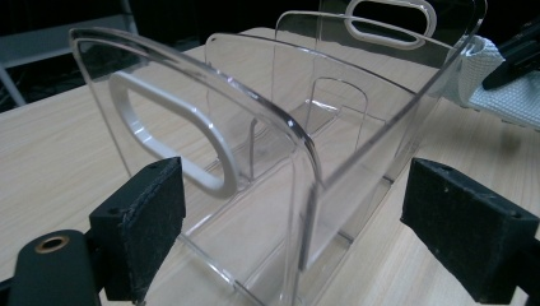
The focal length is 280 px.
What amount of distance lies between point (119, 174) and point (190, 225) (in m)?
0.099

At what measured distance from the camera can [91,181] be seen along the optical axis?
0.253m

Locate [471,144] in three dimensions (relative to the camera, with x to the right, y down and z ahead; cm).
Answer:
(21.8, -0.9, 29.7)

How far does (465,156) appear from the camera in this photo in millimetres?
282

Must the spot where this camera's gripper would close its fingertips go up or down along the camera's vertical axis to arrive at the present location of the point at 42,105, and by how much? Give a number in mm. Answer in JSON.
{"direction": "up", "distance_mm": 71}

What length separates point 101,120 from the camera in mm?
332

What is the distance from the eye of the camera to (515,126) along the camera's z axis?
32.4 cm

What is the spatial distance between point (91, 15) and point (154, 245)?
2.117 m

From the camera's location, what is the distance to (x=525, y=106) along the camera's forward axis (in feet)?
0.762

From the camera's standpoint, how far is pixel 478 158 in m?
0.280

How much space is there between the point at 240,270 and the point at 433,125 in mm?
277

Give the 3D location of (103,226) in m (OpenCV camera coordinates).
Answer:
(-0.038, 0.016, 0.062)

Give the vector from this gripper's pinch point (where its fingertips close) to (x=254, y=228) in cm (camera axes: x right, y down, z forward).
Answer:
(-2.2, 5.1, 10.1)

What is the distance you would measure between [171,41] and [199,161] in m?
2.443

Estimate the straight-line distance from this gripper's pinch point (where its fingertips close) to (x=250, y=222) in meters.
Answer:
0.118

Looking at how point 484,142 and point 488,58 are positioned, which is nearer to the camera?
point 488,58

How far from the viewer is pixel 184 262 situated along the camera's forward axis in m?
0.193

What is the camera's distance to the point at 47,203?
0.233 m

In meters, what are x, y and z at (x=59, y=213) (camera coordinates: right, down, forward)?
(-0.173, 0.049, 0.225)

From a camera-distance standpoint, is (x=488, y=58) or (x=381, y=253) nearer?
(x=381, y=253)

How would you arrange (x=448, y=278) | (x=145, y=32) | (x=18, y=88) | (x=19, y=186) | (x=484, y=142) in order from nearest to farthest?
(x=448, y=278)
(x=19, y=186)
(x=484, y=142)
(x=18, y=88)
(x=145, y=32)

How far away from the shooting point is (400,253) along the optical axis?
7.83 inches

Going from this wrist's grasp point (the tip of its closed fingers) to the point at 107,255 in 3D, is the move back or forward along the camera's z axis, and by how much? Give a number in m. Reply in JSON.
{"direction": "back", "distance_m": 0.049}

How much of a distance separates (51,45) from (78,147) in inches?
68.56

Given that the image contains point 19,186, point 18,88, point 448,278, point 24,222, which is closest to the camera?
point 448,278

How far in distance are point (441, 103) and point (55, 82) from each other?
2.240 metres

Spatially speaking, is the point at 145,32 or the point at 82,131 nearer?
the point at 82,131
